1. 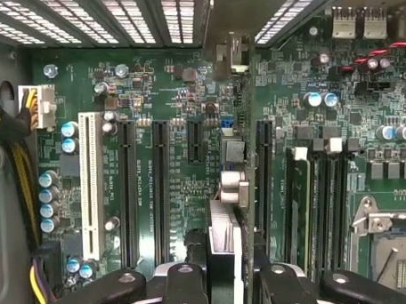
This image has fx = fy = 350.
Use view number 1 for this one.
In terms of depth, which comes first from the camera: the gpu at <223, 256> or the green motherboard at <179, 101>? gpu
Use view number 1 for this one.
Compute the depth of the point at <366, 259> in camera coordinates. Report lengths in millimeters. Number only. 224
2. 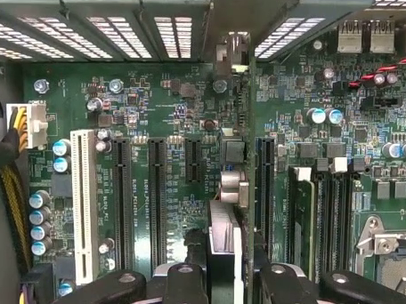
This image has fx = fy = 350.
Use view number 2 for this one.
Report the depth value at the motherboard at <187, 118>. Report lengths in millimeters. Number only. 201
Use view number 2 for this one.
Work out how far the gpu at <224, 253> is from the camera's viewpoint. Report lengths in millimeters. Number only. 120
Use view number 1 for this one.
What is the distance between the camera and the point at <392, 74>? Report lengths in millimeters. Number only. 212
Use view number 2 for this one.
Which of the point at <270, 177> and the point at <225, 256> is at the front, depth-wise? point at <225, 256>
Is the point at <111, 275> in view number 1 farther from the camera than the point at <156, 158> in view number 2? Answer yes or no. no
